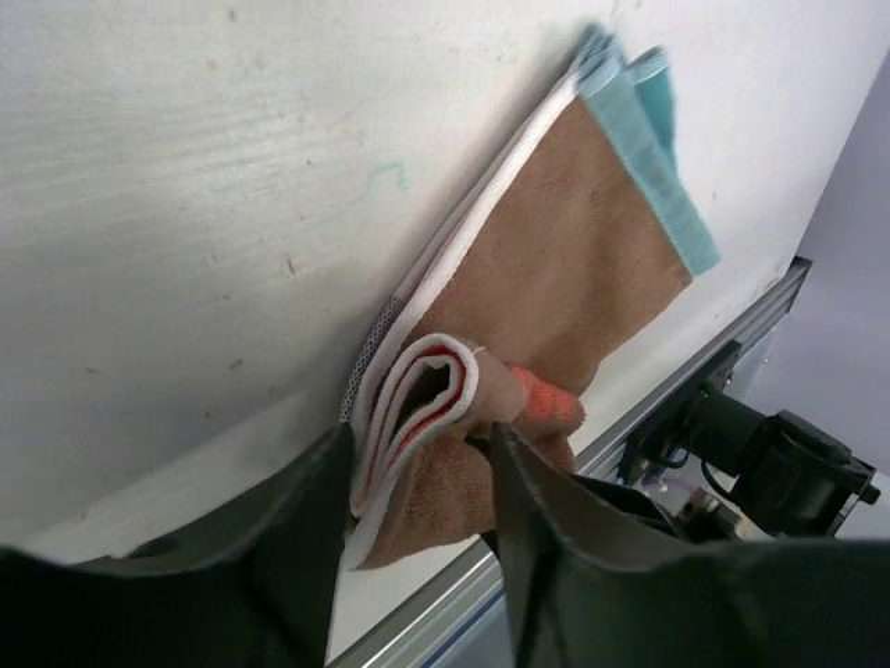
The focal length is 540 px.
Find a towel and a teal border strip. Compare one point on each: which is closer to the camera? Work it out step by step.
Towel: at (579, 235), depth ~ 20.7 cm
Teal border strip: at (604, 84), depth ~ 17.8 cm
Depths: 17.8 < 20.7
Closer to the camera: teal border strip
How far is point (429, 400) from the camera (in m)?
0.165
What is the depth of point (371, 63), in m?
0.129
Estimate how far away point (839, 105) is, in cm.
43.6
